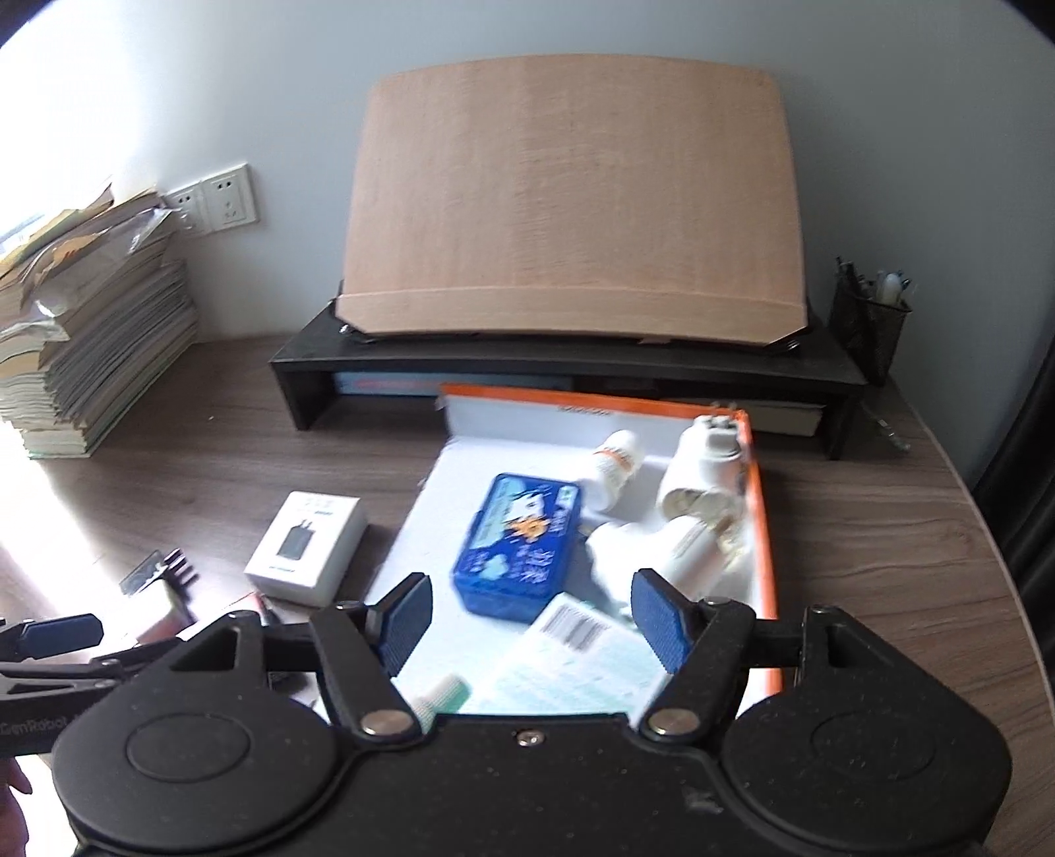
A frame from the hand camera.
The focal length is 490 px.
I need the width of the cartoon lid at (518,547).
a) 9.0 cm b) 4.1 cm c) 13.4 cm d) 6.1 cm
d
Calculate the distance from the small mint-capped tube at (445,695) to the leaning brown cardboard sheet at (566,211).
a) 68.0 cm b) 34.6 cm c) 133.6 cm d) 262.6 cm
b
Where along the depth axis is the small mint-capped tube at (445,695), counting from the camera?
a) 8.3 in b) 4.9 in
a
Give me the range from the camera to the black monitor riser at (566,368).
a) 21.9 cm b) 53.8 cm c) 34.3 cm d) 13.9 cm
c
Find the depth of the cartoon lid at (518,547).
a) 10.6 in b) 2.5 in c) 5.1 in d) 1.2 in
a
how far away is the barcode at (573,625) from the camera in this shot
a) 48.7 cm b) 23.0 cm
b
